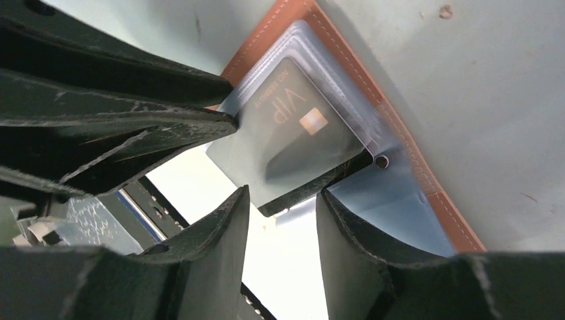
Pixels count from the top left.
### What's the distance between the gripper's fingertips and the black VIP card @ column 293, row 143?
Roughly 0.029 meters.

